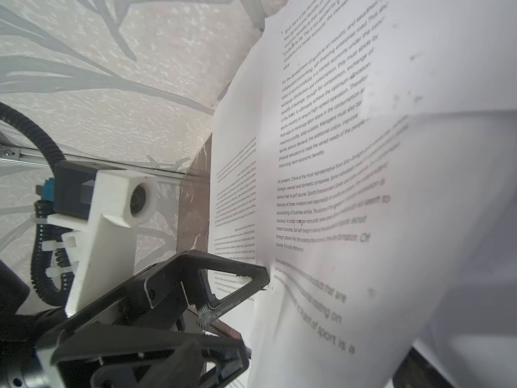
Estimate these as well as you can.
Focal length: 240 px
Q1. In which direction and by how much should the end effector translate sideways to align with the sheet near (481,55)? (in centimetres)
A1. Right 7.0 centimetres.

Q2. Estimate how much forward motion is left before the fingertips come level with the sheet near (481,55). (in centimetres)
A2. Around 3.9 centimetres.

